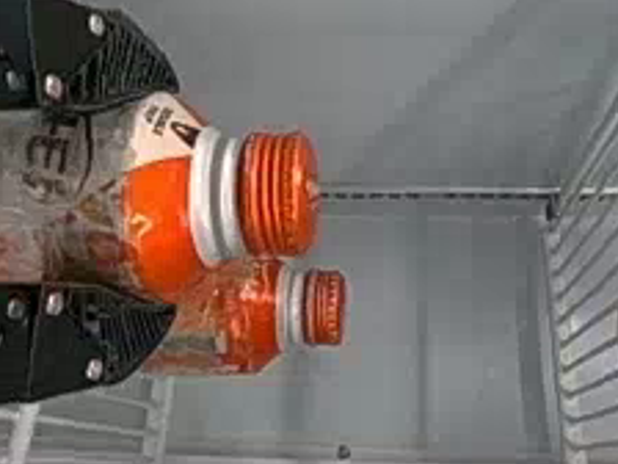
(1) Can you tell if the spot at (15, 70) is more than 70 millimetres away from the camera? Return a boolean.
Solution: true
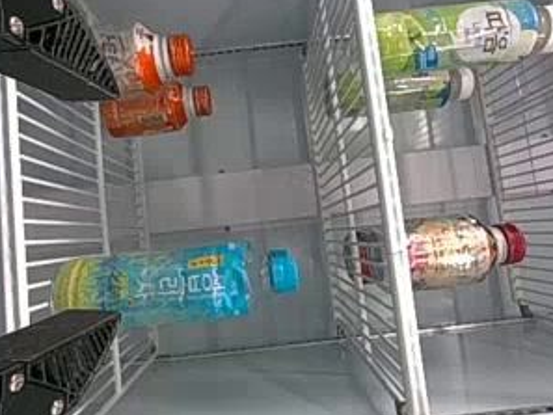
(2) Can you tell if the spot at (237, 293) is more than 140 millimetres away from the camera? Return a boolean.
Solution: true
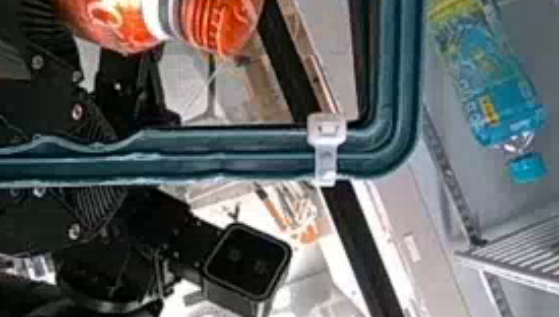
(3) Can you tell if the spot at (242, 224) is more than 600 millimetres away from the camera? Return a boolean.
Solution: false
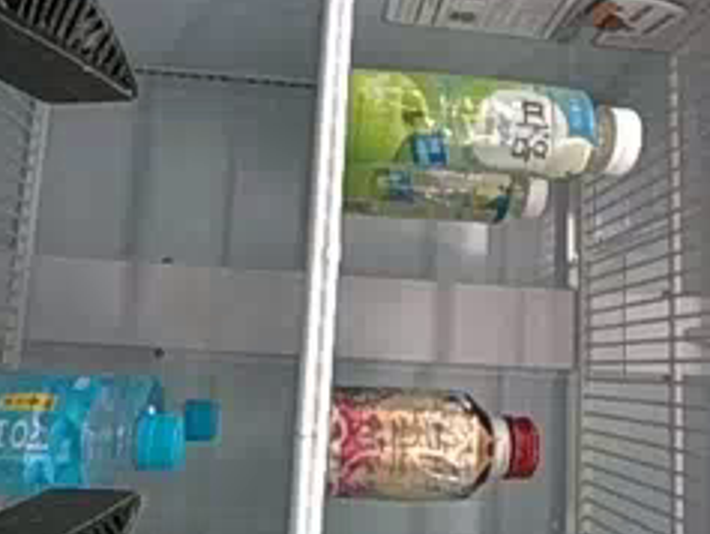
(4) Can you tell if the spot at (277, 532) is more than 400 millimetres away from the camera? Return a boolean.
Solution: true
